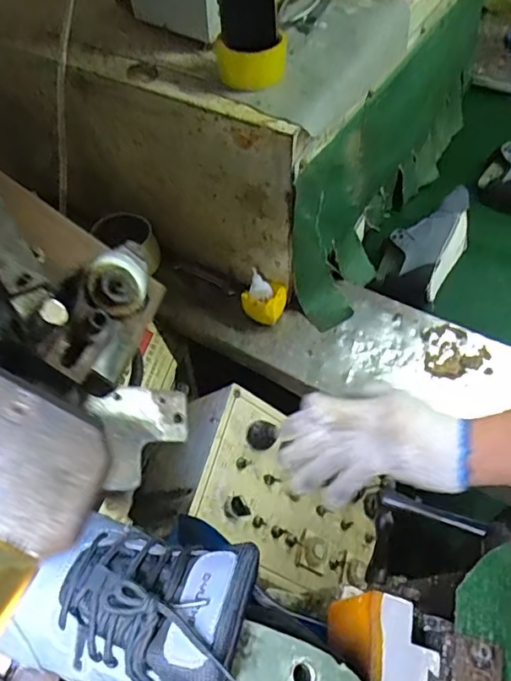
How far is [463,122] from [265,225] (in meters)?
0.71

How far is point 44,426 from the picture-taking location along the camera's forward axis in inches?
6.47

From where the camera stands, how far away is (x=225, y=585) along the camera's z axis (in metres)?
0.31

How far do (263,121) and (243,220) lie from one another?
0.18 metres

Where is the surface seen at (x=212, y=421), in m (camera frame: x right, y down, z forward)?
(-0.059, 0.110, 0.753)

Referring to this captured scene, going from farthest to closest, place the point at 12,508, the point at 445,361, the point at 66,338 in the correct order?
the point at 445,361
the point at 66,338
the point at 12,508

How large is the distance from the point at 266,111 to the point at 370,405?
0.47 metres

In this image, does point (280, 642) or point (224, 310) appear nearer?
point (280, 642)

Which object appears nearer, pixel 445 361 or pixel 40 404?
pixel 40 404

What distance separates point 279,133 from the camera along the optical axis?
2.369 feet

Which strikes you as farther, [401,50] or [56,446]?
[401,50]

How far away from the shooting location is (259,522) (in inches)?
28.20

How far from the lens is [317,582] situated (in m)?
0.74

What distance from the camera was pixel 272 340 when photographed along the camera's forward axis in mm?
941

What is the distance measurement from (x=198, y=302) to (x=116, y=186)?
0.867ft

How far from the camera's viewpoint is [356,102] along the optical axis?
825mm

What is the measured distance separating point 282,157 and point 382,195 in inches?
16.37

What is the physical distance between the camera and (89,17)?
0.93 meters

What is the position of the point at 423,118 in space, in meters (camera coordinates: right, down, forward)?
(0.356, -0.470, 1.181)

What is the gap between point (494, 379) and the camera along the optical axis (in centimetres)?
88.6

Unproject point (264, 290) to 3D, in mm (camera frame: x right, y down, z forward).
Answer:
(15, -85, 931)

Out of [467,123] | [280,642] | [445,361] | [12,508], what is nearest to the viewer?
[12,508]

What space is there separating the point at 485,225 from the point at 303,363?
0.50 m
